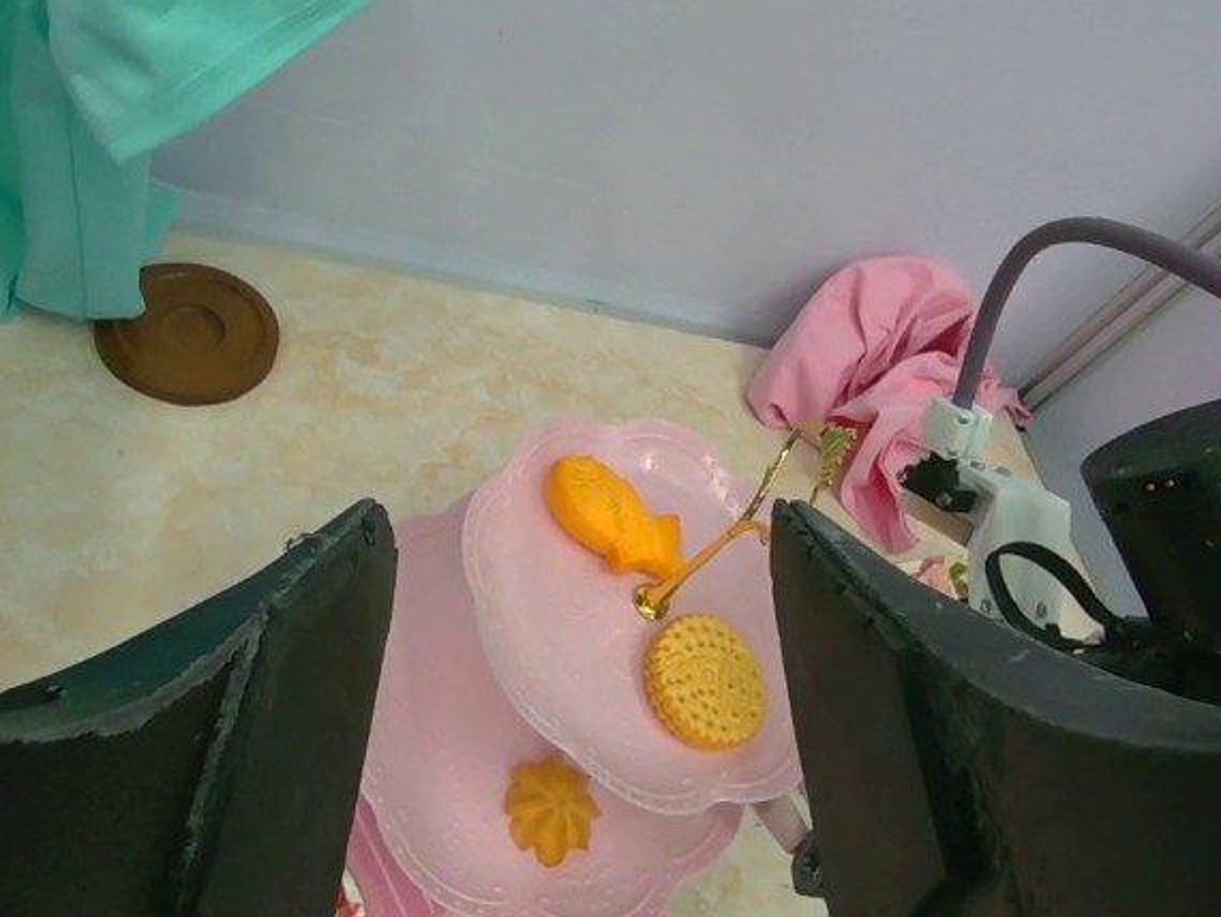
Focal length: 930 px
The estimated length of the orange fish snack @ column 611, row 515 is 61 mm.
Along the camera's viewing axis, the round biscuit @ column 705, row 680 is 327 mm out.
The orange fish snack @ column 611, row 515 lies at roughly 342 mm from the camera.
